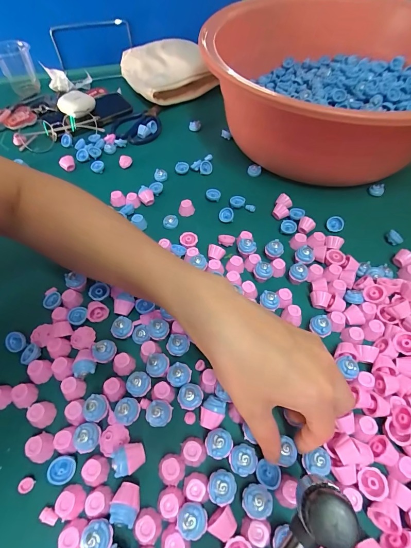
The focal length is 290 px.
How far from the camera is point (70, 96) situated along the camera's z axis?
0.485 meters

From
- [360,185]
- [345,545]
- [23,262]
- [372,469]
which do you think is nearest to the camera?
[345,545]

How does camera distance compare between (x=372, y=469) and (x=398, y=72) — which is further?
(x=398, y=72)

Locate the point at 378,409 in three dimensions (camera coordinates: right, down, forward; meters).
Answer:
(0.142, 0.111, 0.241)

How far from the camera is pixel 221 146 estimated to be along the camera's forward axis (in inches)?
18.59

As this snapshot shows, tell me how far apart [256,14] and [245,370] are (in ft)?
1.745

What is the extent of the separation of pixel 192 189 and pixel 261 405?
0.304m

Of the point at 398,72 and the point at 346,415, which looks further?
the point at 398,72

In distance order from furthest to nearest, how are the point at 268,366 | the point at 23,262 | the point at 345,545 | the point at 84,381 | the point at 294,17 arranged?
the point at 294,17
the point at 23,262
the point at 84,381
the point at 268,366
the point at 345,545

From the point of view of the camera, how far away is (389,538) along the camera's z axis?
0.201m

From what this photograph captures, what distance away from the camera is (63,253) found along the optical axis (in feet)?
0.788

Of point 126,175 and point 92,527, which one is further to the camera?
point 126,175

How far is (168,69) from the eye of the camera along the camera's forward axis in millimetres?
516

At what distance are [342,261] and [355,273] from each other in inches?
0.80

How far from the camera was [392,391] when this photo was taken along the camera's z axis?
249 millimetres

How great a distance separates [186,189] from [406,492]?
38.2cm

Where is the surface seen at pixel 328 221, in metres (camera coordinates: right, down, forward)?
(0.156, -0.067, 0.369)

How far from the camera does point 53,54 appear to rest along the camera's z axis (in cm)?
57.2

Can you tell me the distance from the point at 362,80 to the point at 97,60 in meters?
0.510

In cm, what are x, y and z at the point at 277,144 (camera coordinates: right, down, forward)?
(9.1, -16.3, 36.9)

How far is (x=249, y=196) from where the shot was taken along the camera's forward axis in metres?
0.392

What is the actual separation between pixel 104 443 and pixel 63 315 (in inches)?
4.95

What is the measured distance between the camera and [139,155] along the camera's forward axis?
455 mm
